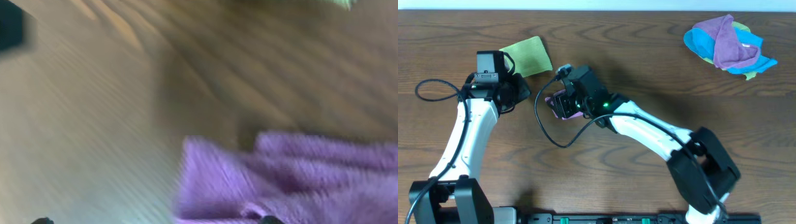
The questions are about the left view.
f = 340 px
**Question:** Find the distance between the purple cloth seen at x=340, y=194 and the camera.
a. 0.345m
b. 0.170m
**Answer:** b

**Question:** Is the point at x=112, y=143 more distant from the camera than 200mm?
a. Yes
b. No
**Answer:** a

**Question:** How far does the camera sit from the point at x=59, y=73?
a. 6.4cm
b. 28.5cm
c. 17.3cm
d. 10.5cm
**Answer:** b

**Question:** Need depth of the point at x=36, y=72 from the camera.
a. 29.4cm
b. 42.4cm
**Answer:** a

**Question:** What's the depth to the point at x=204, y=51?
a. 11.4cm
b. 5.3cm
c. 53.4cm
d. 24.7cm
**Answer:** d

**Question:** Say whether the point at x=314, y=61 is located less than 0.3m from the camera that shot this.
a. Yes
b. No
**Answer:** a

